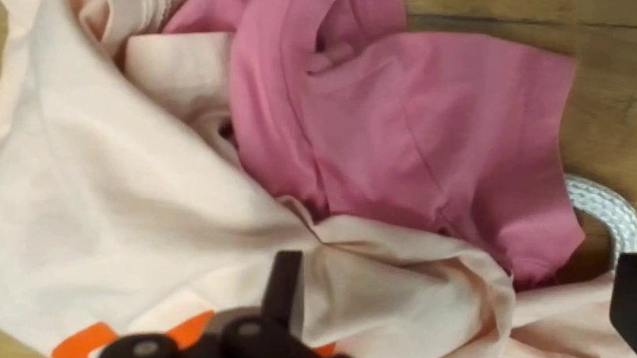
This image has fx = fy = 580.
Q: am i right that the spot at pixel (220, 300) is further from camera than the spot at pixel (635, 285)
A: Yes
Q: Tell me the depth offset from the spot at pixel (117, 11) to the spot at pixel (612, 269). In meters, please. Digits only.
A: 0.057
Q: i need the depth for the spot at pixel (534, 25)
In meters, please. Digits only.
A: 0.227
Q: Distance, the spot at pixel (606, 44) to the spot at pixel (459, 31) in meters? Digits only.
A: 0.059
Q: distance camera the spot at pixel (606, 44)
In meters, please. Digits only.
A: 0.227
Q: does the spot at pixel (459, 31) exceed 0.1 m in distance from the camera
A: Yes
